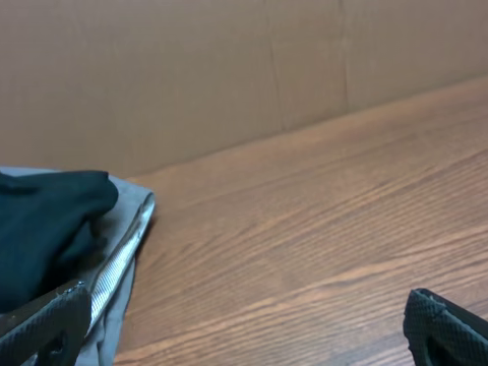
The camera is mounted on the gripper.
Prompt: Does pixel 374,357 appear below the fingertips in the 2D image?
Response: Yes.

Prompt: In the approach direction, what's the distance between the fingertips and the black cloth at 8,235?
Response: 15.1 centimetres.

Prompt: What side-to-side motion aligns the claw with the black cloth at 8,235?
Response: 19.9 centimetres to the left.

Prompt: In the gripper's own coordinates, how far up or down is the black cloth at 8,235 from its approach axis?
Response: 8.4 centimetres down.

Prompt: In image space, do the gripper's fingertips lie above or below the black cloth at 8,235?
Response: Below.

